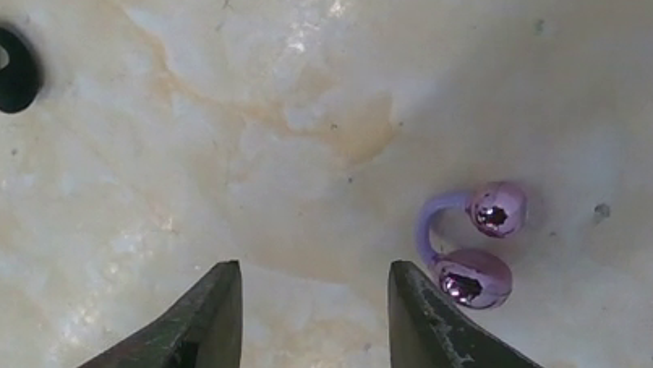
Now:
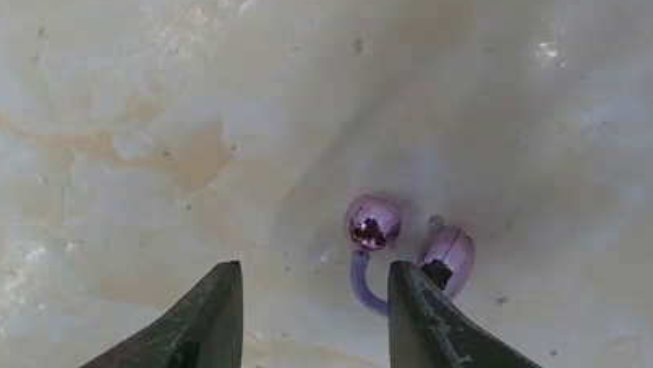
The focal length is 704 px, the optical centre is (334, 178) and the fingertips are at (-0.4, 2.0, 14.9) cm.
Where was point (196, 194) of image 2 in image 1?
[359, 167]
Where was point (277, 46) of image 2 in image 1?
[455, 24]
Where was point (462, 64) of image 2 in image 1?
[647, 49]
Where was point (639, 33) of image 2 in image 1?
out of view
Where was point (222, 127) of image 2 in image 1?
[392, 102]
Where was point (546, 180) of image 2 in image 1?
out of view
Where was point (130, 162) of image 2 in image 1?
[297, 133]
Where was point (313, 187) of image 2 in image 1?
[476, 168]
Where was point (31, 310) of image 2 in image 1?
[188, 269]
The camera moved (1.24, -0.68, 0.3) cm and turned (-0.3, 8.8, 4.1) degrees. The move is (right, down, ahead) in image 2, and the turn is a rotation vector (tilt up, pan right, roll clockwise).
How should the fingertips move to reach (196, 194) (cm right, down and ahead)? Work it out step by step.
Same point in image 1: (359, 167)
Lens distortion: small
Without the rotation = (359, 167) rotated by (0.3, -8.8, -4.1) degrees = (250, 165)
Parallax in x = 250 - 196 = 54 px
Pixels from centre = 250 - 334 = -84 px
Depth = (focal length · move right - pixels from centre · move ahead) / parallax = (704 · 1.24 - (-84) · 0.3) / 54 = (872.96 - (-25.2)) / 54 = 898.16 / 54 = 16.6 cm
Right of the camera = (x - centre x) · depth / focal length = (196 - 334) · 16.6 / 704 = -3.3 cm
Down from the camera = (y - centre y) · depth / focal length = (194 - 178) · 16.6 / 704 = 0.4 cm
Offset = (right, down, depth) - fingertips = (-3.3, 0.4, 16.6) - (-0.4, 2.0, 14.9) = (-2.9, -1.6, 1.7) cm
Would the fingertips close on that exact spot? no
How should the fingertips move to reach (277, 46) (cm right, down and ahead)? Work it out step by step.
Same point in image 1: (455, 24)
Lens distortion: small
Without the rotation = (455, 24) rotated by (0.3, -8.8, -4.1) degrees = (335, 18)
Parallax in x = 335 - 277 = 58 px
Pixels from centre = 335 - 334 = 1 px
Depth = (focal length · move right - pixels from centre · move ahead) / parallax = (704 · 1.24 - 1 · 0.3) / 58 = (872.96 - 0.3) / 58 = 872.66 / 58 = 15.0 cm
Right of the camera = (x - centre x) · depth / focal length = (277 - 334) · 15.0 / 704 = -1.2 cm
Down from the camera = (y - centre y) · depth / focal length = (46 - 178) · 15.0 / 704 = -2.8 cm
Offset = (right, down, depth) - fingertips = (-1.2, -2.8, 15.0) - (-0.4, 2.0, 14.9) = (-0.8, -4.8, 0.1) cm
Would the fingertips close on that exact spot? no
